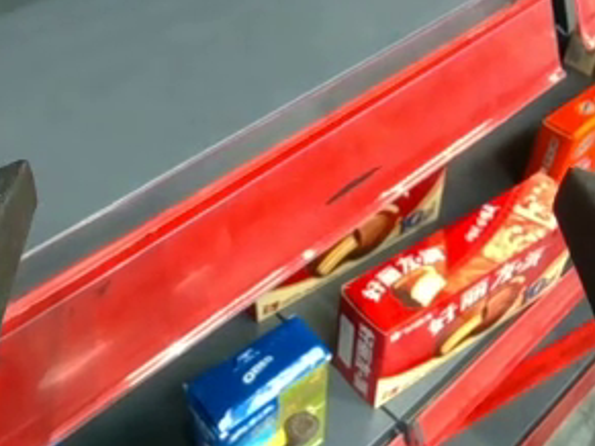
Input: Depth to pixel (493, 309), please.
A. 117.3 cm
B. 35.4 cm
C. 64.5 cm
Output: C
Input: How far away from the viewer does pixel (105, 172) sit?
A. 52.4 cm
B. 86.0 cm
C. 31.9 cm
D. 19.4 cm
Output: D
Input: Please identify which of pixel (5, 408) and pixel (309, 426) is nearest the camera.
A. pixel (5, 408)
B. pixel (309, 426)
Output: A
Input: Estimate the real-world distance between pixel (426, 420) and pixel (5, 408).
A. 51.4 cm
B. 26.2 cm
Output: A
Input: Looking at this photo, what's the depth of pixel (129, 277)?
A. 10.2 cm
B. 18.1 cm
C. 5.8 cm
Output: B
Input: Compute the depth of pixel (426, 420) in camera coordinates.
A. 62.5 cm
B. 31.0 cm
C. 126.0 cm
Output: A
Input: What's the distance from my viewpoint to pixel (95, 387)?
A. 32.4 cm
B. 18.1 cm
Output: B
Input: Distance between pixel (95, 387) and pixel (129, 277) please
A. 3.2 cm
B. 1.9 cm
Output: A
